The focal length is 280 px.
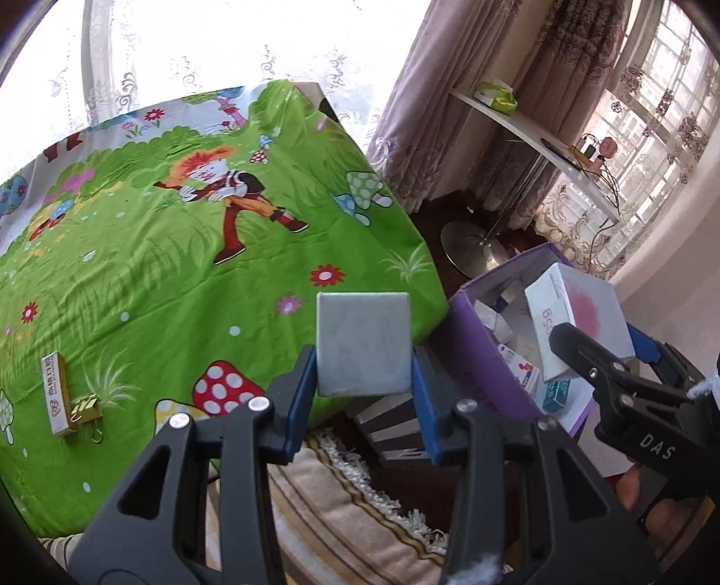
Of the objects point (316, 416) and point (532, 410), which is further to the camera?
point (532, 410)

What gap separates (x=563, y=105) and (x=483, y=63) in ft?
1.87

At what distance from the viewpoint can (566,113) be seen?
89.0cm

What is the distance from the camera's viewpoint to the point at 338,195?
1.105 ft

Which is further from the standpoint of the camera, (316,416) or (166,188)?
(166,188)

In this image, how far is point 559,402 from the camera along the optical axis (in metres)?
0.29

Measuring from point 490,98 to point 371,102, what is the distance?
0.42m

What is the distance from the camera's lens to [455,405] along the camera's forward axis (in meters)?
0.07

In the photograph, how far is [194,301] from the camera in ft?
0.74

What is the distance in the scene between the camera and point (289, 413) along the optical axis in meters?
0.07

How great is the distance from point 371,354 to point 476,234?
4.809 ft

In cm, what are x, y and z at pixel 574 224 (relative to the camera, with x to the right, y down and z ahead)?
(117.1, -31.2, 119.0)

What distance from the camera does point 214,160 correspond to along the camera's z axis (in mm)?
362

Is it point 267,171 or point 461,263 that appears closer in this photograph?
point 267,171

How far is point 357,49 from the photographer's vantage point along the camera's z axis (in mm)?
605

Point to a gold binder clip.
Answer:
(85, 407)

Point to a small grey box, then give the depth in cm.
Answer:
(363, 344), 11.0 cm

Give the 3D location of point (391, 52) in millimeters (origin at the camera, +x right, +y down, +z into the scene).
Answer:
(87, -735, 667)

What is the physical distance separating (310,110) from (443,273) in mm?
967
